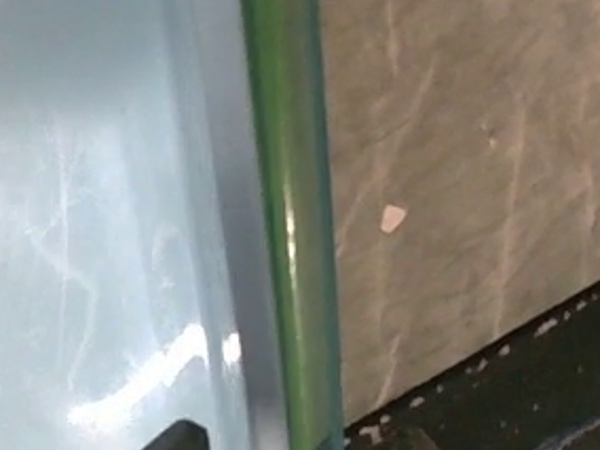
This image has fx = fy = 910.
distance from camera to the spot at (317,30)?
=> 280 mm from the camera.
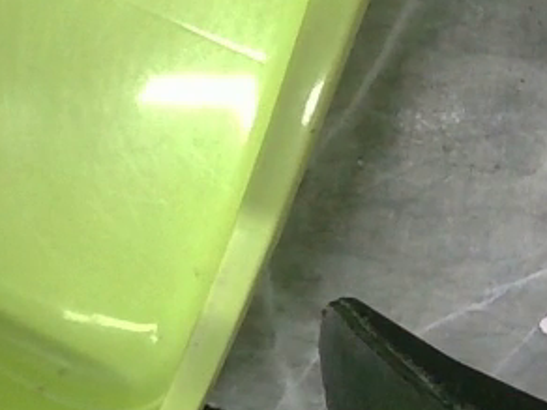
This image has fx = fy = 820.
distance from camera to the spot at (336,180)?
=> 242 mm from the camera.
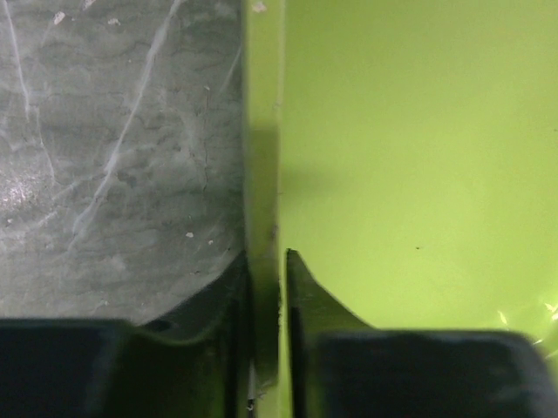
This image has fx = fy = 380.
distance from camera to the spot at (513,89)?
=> 181 mm from the camera.
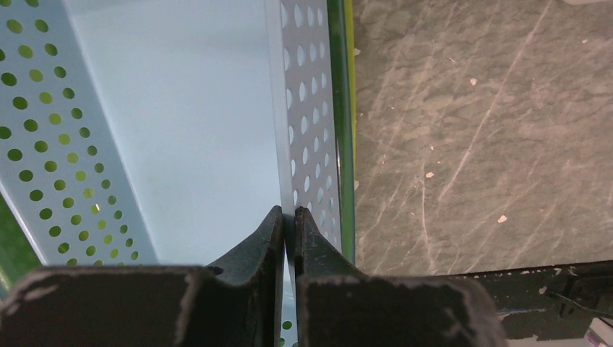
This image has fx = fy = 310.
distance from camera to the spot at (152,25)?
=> 216 mm from the camera.
